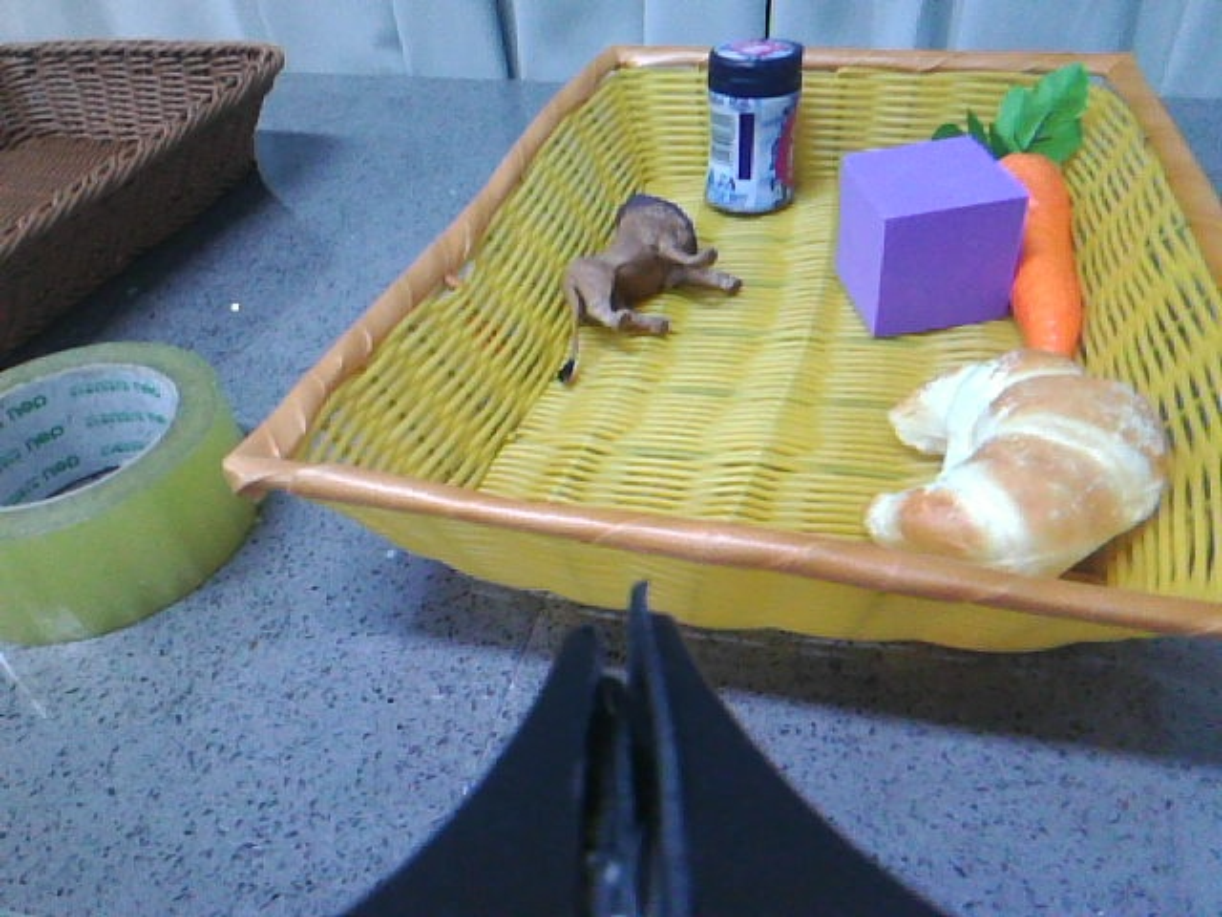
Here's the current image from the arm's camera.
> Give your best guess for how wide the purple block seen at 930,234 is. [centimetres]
It measures about 8.1 centimetres.
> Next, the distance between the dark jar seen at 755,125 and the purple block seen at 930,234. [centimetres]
It comes to 12.8 centimetres.
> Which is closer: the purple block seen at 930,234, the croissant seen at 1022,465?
Going with the croissant.
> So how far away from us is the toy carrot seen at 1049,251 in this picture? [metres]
Approximately 0.404 metres.
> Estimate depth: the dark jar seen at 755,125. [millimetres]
Maybe 470 millimetres.
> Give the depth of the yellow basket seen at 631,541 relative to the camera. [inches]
Approximately 9.4 inches.
